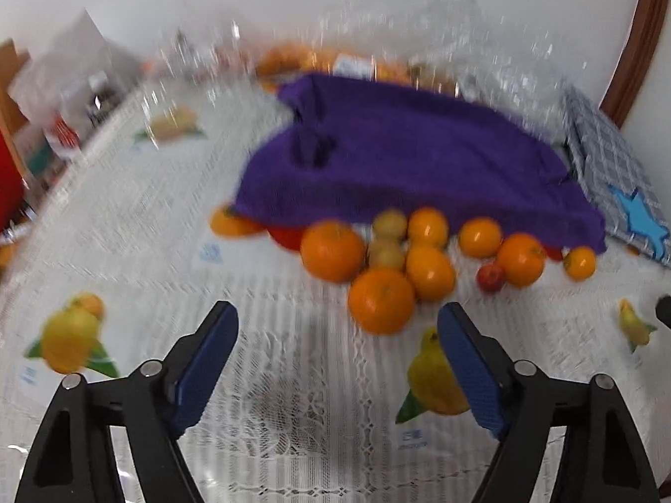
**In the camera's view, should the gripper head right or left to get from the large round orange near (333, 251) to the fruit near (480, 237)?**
Right.

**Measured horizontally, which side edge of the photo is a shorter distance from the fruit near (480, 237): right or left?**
Right.

